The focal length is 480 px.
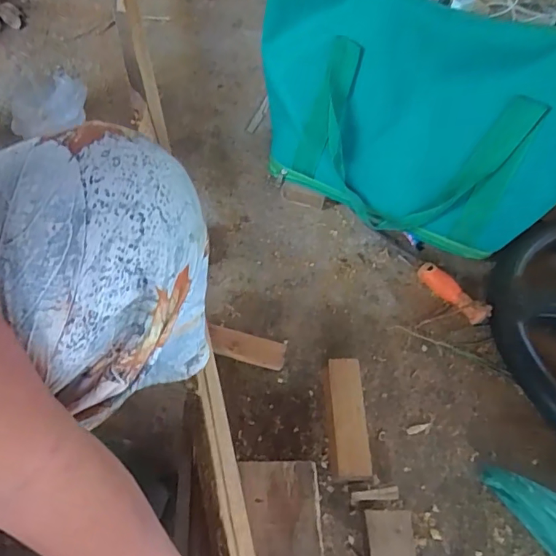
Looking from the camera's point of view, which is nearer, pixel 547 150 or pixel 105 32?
pixel 547 150

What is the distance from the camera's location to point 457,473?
1.938 feet

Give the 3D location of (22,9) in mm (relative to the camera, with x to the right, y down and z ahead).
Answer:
(-568, -596, 1029)

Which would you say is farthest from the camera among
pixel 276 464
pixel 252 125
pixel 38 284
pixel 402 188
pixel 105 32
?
pixel 105 32

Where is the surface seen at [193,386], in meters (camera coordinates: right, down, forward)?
(-0.093, 0.117, 0.522)

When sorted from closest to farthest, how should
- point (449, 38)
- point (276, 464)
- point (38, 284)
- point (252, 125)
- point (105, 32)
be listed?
point (38, 284)
point (276, 464)
point (449, 38)
point (252, 125)
point (105, 32)

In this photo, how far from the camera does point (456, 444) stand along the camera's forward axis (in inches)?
24.05

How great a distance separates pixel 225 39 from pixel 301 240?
564 mm

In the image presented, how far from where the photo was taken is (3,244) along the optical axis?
9.50 inches

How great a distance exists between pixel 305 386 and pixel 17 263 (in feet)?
1.440

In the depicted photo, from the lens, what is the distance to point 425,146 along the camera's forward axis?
70.9 cm

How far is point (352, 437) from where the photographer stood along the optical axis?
21.55 inches

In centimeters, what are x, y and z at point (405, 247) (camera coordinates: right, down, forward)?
(19.7, -4.8, 76.4)

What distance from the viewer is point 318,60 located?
0.694 m

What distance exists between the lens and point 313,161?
2.408 feet

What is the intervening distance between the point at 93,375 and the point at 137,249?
0.101 metres

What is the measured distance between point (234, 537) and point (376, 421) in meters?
0.230

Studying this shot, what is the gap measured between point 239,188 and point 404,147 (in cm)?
26.4

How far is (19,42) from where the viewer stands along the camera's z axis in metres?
0.979

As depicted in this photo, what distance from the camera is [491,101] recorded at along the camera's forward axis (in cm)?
65.5

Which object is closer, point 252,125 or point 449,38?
point 449,38

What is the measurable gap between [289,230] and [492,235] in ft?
0.973

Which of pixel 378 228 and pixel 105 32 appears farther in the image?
pixel 105 32
